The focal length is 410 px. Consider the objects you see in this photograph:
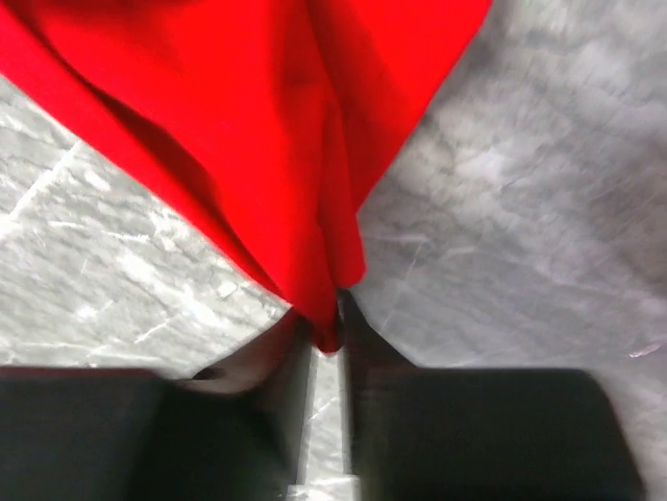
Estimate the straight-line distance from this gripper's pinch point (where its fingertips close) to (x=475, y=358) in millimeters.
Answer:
61

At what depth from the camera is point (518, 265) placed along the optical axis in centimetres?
12.7

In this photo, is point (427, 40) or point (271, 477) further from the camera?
point (427, 40)

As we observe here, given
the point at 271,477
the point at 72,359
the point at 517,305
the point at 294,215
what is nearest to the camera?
the point at 271,477

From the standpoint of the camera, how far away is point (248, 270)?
0.14 metres

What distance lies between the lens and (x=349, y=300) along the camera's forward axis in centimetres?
13.2

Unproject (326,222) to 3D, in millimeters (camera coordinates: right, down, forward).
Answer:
(-4, -8, 121)

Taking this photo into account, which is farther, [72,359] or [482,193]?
[72,359]

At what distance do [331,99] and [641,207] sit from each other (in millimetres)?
87

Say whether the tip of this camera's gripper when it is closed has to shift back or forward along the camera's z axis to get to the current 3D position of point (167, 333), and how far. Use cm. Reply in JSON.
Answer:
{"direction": "forward", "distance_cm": 4.4}

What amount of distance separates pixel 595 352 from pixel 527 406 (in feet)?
0.44

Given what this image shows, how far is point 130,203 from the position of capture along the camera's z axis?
0.15m

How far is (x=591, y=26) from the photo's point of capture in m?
0.09

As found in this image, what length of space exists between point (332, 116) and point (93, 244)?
0.12 meters

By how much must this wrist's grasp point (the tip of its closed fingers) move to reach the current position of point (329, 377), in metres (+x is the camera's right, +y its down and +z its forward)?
(0.000, 0.039, 0.034)

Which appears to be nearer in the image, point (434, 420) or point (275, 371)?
point (434, 420)

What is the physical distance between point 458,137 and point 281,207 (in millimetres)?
51

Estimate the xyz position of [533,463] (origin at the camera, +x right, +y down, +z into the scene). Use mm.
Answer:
(14, 16, 29)

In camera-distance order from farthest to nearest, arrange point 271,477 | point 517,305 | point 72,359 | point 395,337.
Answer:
1. point 72,359
2. point 395,337
3. point 517,305
4. point 271,477

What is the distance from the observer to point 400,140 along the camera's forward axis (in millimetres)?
109

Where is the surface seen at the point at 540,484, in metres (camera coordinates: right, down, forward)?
(0.014, 0.017, 0.028)

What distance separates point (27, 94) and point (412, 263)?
0.13 m

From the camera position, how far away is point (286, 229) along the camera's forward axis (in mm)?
118

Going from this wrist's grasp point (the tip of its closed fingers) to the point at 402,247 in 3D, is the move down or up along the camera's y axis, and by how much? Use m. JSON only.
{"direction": "up", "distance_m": 0.019}

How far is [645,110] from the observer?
9.4cm

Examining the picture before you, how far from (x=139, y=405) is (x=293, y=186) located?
0.276ft

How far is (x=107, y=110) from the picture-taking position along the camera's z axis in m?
0.12
